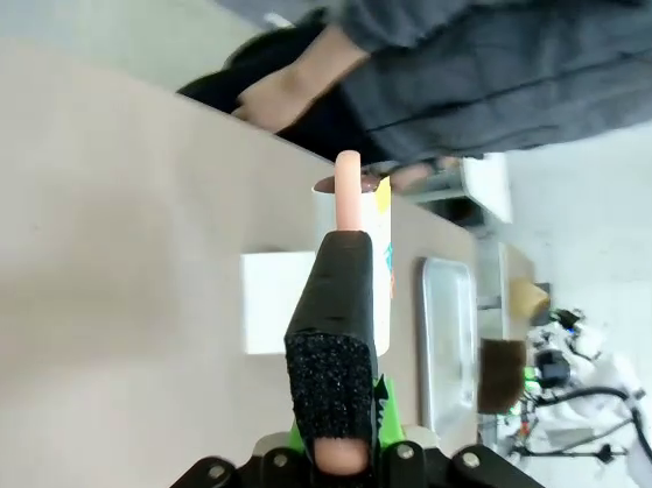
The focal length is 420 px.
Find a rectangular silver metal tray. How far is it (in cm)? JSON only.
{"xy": [448, 313], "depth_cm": 92.3}
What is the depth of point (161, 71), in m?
1.23
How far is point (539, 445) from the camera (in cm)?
223.8
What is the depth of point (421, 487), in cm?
9.3
